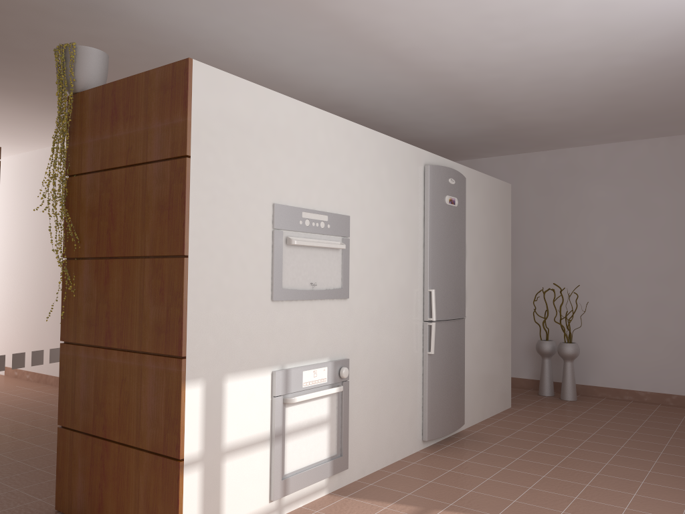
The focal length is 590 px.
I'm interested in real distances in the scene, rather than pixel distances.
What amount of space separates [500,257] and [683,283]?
181 cm

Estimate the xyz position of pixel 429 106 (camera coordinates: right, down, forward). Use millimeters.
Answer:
(685, -1193, 4693)

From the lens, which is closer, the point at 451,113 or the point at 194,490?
the point at 194,490

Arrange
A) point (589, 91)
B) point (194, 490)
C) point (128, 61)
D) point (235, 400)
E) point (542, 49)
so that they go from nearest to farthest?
point (194, 490) < point (235, 400) < point (542, 49) < point (128, 61) < point (589, 91)

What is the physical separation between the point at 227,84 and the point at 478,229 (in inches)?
108

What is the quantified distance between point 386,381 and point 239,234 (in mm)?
1473

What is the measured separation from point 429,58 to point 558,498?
2.62 metres

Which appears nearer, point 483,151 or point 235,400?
point 235,400

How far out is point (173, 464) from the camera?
234cm

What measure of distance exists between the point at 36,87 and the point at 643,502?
15.4ft

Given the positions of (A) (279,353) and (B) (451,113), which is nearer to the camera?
(A) (279,353)

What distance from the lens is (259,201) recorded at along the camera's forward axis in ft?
8.87

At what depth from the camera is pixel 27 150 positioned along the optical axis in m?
6.50

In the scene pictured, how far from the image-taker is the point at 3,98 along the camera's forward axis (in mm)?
4628

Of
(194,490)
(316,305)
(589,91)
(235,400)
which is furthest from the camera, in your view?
(589,91)

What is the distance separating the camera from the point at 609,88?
4.21 meters

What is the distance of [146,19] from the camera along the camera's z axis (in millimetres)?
3176

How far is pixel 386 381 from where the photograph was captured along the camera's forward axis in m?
3.57

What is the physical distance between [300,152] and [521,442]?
261cm

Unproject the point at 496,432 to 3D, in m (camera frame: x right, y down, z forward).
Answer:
(1.14, 1.30, 4.41)

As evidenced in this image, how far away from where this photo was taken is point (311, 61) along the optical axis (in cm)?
377

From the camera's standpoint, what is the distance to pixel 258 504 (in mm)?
2672

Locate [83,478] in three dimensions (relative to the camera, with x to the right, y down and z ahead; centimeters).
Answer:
(-118, 101, 270)
